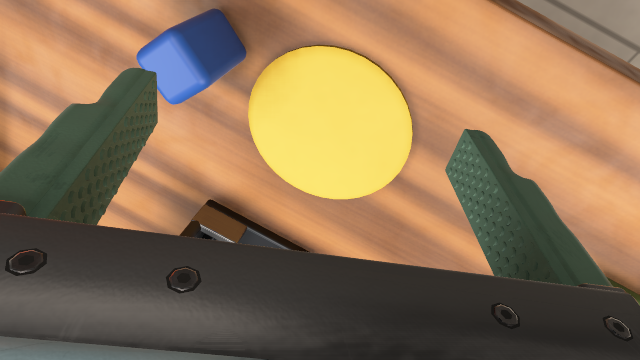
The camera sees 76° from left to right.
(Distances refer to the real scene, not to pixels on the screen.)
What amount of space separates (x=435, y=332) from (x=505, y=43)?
0.195m

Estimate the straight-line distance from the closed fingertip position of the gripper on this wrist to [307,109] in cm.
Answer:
11.0

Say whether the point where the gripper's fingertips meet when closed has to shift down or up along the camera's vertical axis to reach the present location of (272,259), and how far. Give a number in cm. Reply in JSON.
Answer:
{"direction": "down", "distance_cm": 3.3}

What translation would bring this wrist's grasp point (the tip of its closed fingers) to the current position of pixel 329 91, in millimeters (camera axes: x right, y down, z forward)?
(8, -33, 96)

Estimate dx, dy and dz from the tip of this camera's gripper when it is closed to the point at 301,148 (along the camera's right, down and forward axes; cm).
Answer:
(-1.0, -0.1, 12.5)

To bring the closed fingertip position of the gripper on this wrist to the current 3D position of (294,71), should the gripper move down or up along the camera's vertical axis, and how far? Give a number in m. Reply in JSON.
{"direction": "up", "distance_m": 0.045}

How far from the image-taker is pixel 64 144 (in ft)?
0.315

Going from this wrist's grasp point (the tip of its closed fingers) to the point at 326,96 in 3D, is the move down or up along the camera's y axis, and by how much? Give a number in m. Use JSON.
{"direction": "up", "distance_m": 0.031}

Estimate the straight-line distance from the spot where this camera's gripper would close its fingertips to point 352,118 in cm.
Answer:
10.6

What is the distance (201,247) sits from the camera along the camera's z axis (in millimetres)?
64

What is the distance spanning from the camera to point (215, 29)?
0.751ft

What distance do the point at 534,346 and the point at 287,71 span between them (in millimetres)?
213

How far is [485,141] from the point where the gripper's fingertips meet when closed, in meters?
0.062

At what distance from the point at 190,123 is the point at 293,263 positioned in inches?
10.09

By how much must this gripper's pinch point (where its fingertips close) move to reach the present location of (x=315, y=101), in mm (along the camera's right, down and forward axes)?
(-1, -28, 103)

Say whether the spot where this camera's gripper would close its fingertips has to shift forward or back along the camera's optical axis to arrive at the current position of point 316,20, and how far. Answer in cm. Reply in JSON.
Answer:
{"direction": "forward", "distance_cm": 8.1}

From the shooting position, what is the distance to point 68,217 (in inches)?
3.41

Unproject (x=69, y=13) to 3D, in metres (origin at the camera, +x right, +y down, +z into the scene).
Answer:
(-0.168, -0.112, 0.275)

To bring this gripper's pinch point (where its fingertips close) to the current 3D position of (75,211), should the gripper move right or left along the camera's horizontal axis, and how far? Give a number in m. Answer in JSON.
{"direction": "left", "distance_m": 0.051}

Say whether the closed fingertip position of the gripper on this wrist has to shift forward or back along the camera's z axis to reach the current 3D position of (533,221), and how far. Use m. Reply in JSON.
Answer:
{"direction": "back", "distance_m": 0.038}
